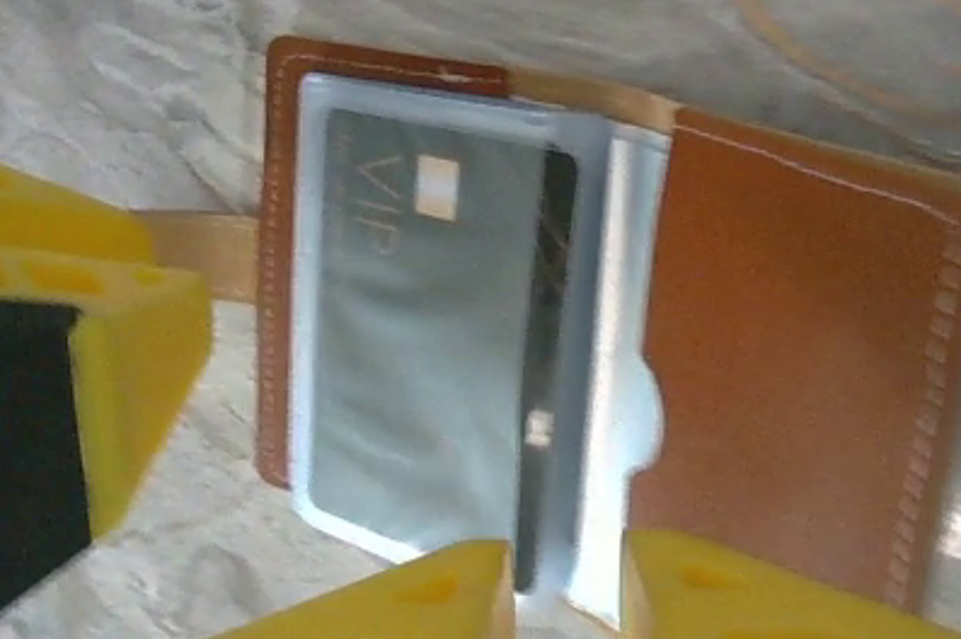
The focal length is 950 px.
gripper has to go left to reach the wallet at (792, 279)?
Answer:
nope
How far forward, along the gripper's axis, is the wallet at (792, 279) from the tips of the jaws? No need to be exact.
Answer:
6 centimetres
